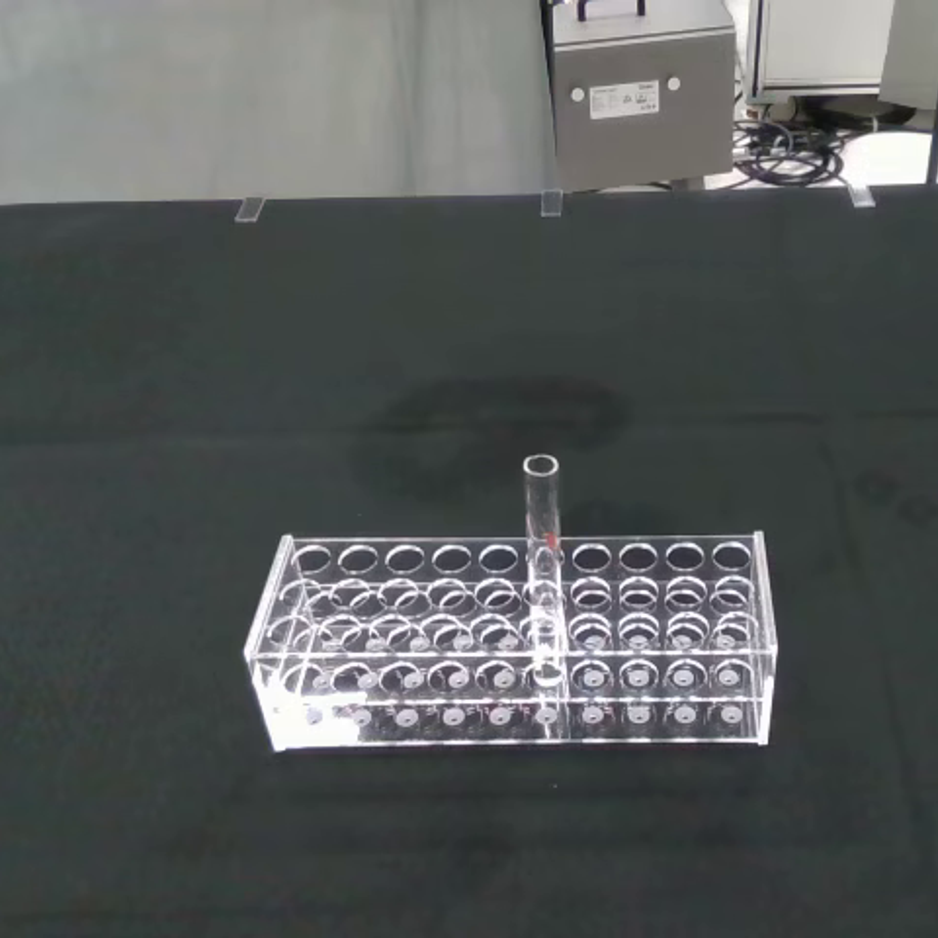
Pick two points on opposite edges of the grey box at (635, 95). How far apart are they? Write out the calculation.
Actual size ~ 30.2 cm
Opposite edges: (554, 95), (731, 95)
Size in pixels = 731 - 554 = 177 px
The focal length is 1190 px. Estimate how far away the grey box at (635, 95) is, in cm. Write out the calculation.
Depth = focal length * actual size / size in pixels = 1190 * 30.2 / 177 = 203.0 cm
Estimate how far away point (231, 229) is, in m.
1.003
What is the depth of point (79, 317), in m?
0.901
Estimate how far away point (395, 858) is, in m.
0.556
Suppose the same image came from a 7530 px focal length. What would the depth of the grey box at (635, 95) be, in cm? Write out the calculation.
Depth = focal length * actual size / size in pixels = 7530 * 30.2 / 177 = 1284.8 cm
